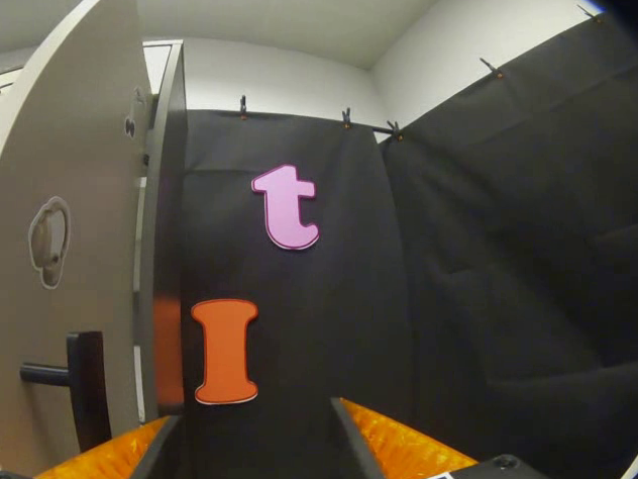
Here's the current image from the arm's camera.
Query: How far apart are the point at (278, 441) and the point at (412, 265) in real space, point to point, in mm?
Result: 677mm
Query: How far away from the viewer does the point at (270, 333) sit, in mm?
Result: 754mm
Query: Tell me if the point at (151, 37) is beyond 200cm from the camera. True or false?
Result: false
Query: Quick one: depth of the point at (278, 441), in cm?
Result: 70.1cm
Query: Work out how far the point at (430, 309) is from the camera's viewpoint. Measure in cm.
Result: 87.7cm
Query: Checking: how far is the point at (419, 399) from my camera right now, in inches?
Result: 32.6in
